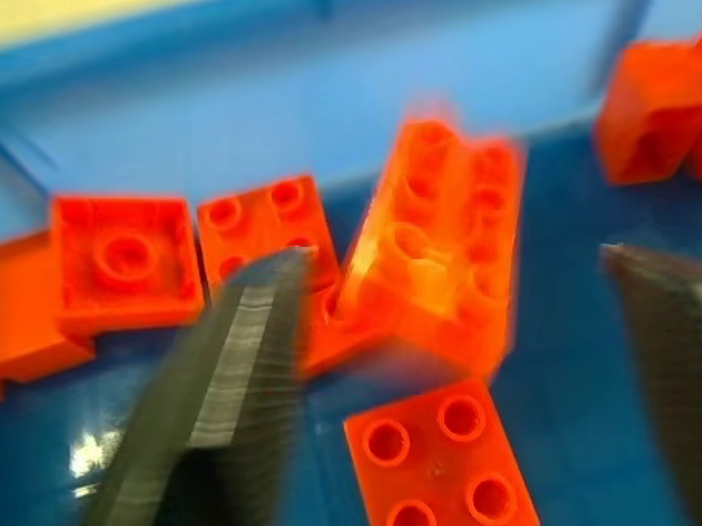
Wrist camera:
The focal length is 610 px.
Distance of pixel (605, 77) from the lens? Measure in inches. 7.0 inches
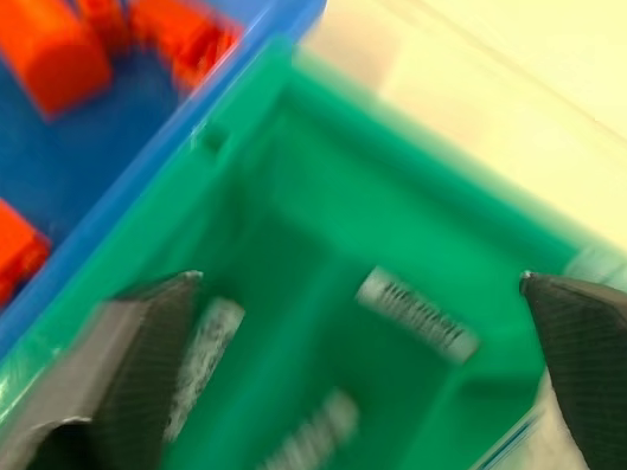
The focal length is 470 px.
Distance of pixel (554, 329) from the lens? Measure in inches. 3.5 inches
